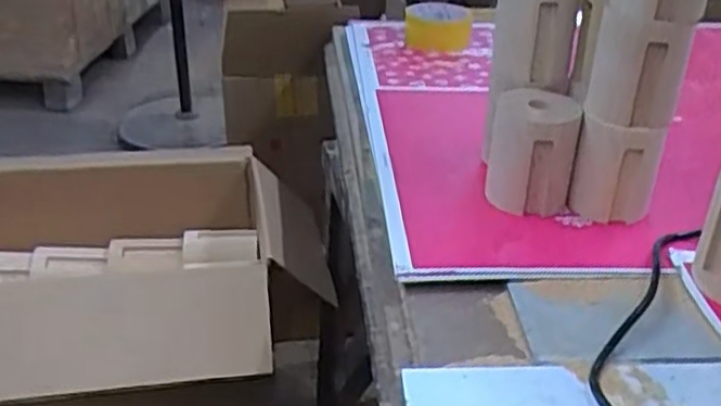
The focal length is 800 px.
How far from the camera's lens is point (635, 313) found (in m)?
0.628

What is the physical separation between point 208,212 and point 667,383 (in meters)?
0.766

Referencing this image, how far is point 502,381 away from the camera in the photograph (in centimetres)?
57.3

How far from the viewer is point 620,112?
71.2cm

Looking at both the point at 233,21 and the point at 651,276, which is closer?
the point at 651,276

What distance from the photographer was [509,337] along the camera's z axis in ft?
2.064

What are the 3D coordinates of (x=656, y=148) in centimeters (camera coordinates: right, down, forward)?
(27.7, -5.1, 72.9)

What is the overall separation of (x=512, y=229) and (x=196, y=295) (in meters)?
0.361

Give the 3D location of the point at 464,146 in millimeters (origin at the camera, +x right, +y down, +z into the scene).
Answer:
(115, -63, 871)

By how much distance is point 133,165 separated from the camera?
112.6 cm

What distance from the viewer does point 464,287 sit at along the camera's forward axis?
0.672 metres

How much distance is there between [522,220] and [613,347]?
0.673 feet

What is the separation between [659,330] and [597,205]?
0.170 metres

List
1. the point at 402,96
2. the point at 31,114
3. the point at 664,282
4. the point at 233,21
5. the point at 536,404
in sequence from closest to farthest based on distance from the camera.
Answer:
1. the point at 536,404
2. the point at 664,282
3. the point at 402,96
4. the point at 233,21
5. the point at 31,114

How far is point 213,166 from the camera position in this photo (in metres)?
1.119

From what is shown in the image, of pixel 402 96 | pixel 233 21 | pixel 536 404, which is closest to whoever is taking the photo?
pixel 536 404

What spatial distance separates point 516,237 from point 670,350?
0.620ft

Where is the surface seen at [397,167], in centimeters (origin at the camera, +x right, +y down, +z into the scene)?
(4.1, -3.9, 88.0)

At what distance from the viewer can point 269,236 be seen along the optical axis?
1.151 meters

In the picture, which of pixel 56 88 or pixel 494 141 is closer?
pixel 494 141

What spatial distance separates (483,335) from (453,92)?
0.531m

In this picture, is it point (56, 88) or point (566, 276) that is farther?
point (56, 88)

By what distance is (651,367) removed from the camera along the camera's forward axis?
587 millimetres
